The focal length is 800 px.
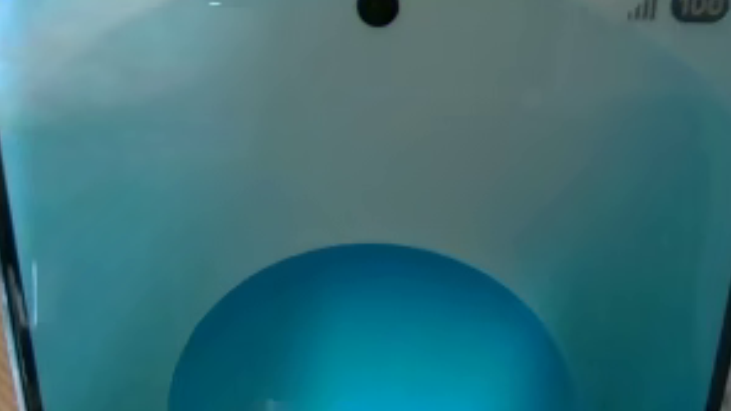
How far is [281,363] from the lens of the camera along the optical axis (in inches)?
3.01

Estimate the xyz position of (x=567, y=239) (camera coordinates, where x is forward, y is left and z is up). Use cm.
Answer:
(7.3, -1.8, -0.3)

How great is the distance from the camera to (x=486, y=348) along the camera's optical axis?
0.249 ft

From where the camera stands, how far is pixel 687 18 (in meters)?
0.067

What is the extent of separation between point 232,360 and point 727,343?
0.047 metres

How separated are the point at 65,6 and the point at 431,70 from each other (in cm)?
3.1

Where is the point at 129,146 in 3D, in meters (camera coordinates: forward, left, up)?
(0.071, 0.021, 0.005)

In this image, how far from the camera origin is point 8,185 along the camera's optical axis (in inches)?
2.85

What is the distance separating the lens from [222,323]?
75 mm

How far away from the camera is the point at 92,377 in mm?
77

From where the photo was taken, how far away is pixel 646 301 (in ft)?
0.243

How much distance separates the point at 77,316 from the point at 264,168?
0.077 feet

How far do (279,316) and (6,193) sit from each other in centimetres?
2.7

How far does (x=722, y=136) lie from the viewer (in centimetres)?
7.0

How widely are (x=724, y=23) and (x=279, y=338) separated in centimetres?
4.7

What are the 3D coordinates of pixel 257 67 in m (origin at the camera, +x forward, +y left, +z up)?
(0.069, 0.009, 0.011)

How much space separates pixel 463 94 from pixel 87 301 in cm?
4.0

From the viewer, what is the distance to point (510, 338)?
7.6 cm
